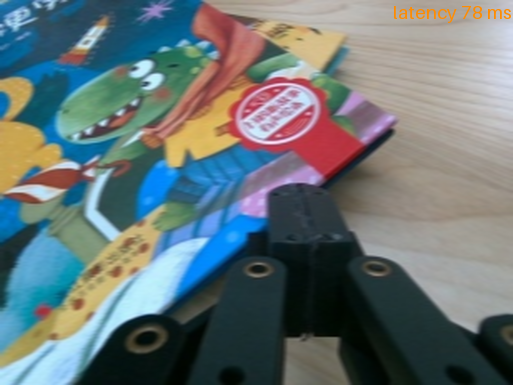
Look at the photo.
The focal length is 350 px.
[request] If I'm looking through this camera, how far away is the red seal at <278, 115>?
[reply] about 0.124 m
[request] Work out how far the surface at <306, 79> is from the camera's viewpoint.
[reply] about 0.135 m
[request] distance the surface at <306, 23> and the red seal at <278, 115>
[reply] about 0.108 m
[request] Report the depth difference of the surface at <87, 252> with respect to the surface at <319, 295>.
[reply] about 0.025 m
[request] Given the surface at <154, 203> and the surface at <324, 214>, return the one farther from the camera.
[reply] the surface at <154, 203>
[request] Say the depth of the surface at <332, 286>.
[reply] about 0.074 m
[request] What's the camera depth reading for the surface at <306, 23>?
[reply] about 0.202 m
